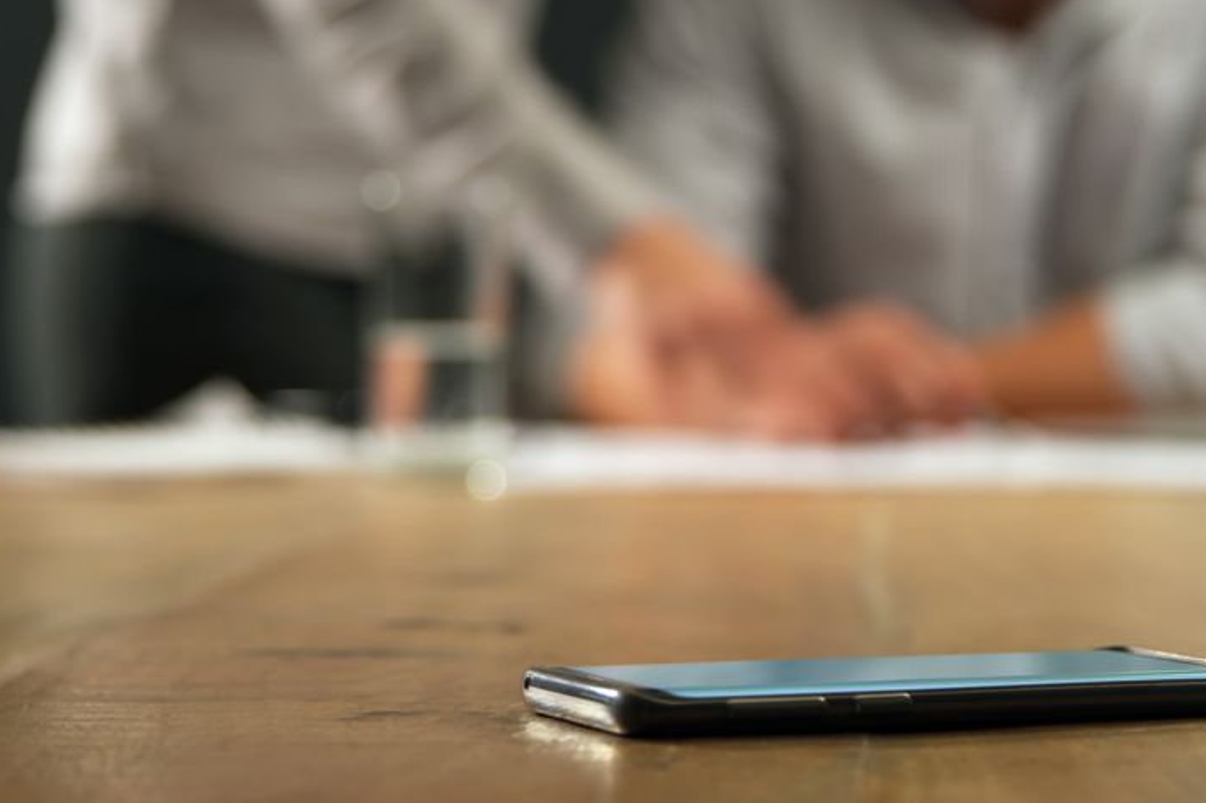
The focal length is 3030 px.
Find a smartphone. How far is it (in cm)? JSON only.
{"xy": [890, 691], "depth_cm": 64.6}
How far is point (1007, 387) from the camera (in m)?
1.801
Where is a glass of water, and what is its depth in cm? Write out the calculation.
Pixel: (438, 330)
Endpoints: (434, 470), (441, 208)
Span in pixels = √((441 − 434)² + (470 − 208)²) = 262 px
True span ≈ 11.5 cm
Distance from the camera = focal length × true span / span in pixels = 3030 × 11.5 / 262 = 133.0 cm
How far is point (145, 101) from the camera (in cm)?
176.3
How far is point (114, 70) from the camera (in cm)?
176.6
